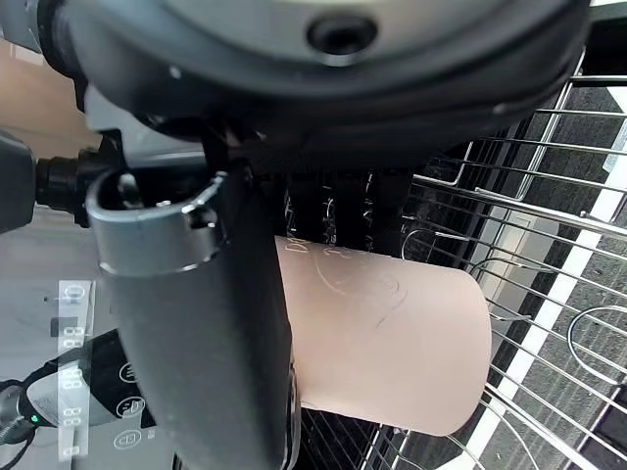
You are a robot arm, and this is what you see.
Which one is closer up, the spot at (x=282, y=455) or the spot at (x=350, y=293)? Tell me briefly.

the spot at (x=282, y=455)

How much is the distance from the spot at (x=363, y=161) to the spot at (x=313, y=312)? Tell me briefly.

About 64 mm.

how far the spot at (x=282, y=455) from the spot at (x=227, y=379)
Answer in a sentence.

My estimate is 36 mm.

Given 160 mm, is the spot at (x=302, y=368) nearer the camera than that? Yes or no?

Yes.

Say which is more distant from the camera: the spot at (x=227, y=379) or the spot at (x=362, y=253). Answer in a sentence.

The spot at (x=362, y=253) is more distant.

